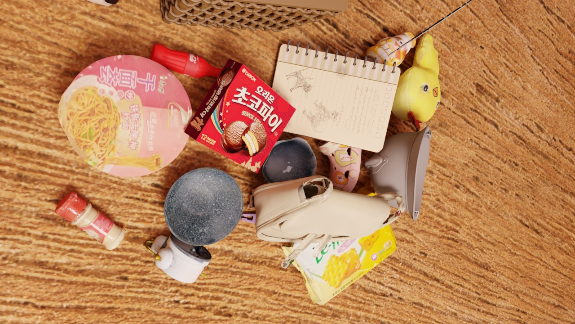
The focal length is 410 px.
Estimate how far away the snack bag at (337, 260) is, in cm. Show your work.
Edge pixels: (306, 287), (391, 226)
Real size ≈ 21.9 cm
Size in pixels = √((391 − 306)² + (287 − 226)²) = 105 px
Depth = focal length × real size / size in pixels = 410 × 21.9 / 105 = 85.5 cm
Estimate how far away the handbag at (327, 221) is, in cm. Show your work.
Edge pixels: (262, 240), (394, 193)
Real size ≈ 24.2 cm
Size in pixels = √((394 − 262)² + (240 − 193)²) = 140 px
Depth = focal length × real size / size in pixels = 410 × 24.2 / 140 = 70.9 cm
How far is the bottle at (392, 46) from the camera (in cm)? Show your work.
Edge pixels: (369, 47), (413, 47)
Real size ≈ 8.8 cm
Size in pixels = 413 − 369 = 44 px
Depth = focal length × real size / size in pixels = 410 × 8.8 / 44 = 82.0 cm
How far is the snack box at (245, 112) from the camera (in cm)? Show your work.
Edge pixels: (263, 80), (218, 152)
Real size ≈ 14.0 cm
Size in pixels = √((263 − 218)² + (152 − 80)²) = 85 px
Depth = focal length × real size / size in pixels = 410 × 14.0 / 85 = 67.5 cm
